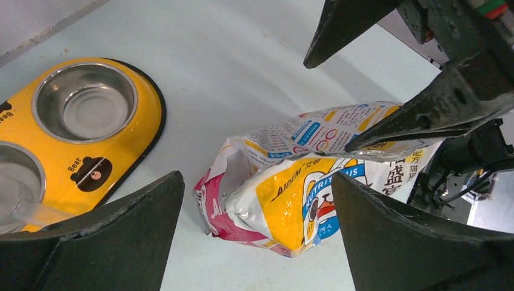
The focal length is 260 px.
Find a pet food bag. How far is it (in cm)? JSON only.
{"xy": [263, 189], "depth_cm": 20.0}
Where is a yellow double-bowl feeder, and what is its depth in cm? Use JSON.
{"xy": [82, 120], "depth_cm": 41.4}
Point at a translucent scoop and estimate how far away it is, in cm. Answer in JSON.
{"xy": [20, 209], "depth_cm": 30.9}
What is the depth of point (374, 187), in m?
0.309
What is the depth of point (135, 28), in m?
0.501
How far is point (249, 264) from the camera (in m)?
0.403
